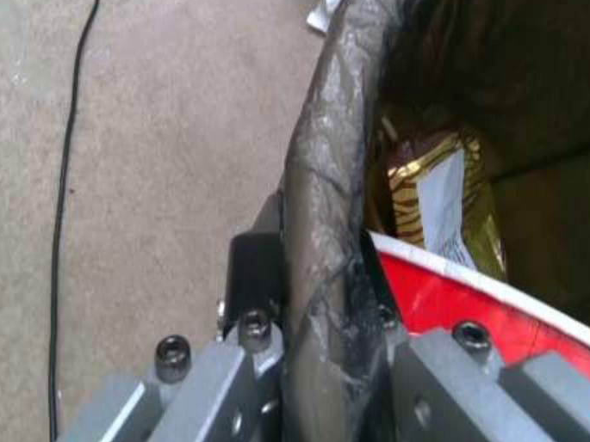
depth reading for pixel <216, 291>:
0.418m
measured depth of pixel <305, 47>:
0.576m
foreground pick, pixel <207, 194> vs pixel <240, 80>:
Pixel <207, 194>
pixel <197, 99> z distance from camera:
0.513m
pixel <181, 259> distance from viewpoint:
0.425m
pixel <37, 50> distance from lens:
0.503m
